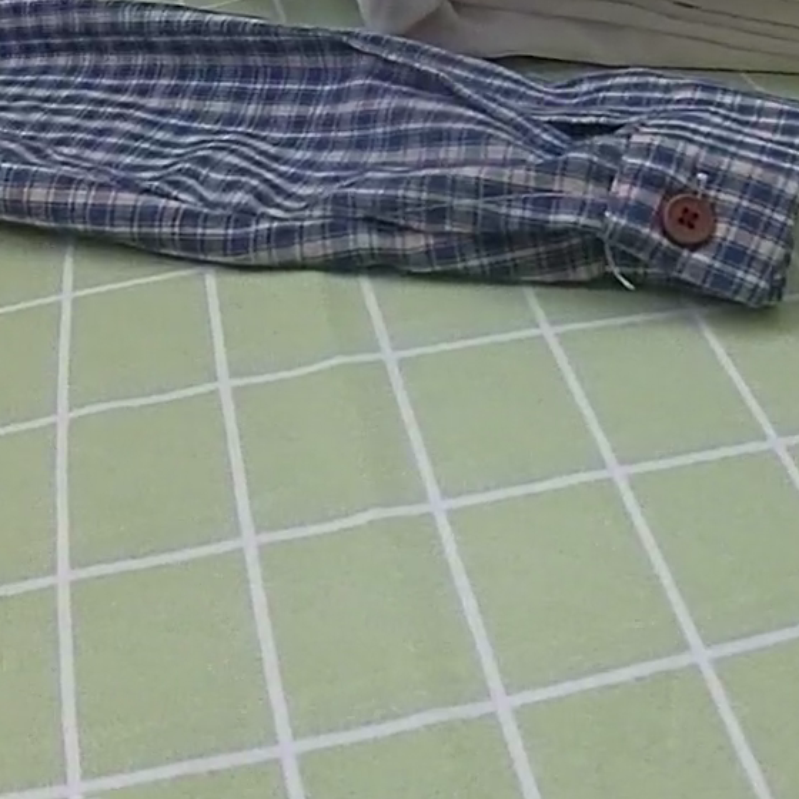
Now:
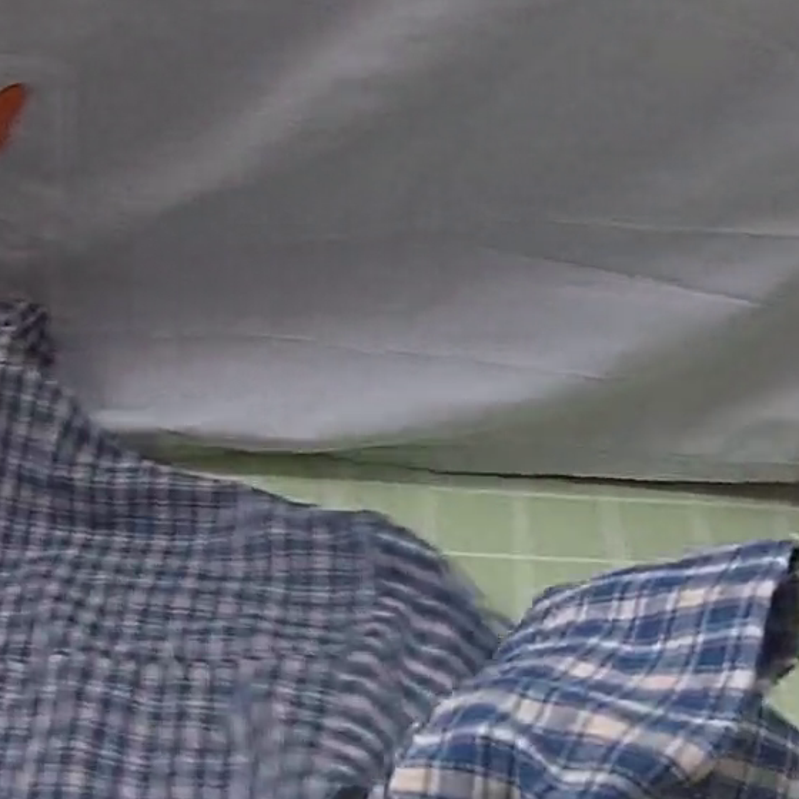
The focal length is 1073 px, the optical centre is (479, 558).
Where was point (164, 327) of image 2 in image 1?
out of view
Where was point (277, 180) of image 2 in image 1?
out of view
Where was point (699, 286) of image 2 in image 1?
out of view
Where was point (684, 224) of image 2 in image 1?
out of view
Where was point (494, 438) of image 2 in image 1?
out of view
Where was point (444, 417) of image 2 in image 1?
out of view
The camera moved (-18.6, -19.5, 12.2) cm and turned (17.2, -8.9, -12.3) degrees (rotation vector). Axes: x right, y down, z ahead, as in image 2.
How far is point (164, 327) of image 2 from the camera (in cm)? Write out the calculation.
Same point in image 1: out of view, so can't triangulate
Depth by eye ≈ 43.9 cm
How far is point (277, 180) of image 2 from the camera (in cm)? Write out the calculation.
Same point in image 1: out of view, so can't triangulate
Depth by eye ≈ 39.0 cm
